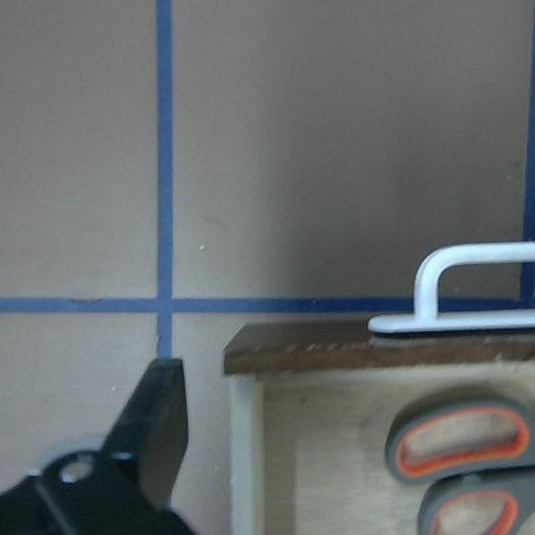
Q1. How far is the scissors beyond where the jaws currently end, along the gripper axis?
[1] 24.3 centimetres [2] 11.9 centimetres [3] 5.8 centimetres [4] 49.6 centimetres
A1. [2] 11.9 centimetres

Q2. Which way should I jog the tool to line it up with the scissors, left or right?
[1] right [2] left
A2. [1] right

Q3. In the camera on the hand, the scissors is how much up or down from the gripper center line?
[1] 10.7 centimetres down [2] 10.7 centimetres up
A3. [1] 10.7 centimetres down

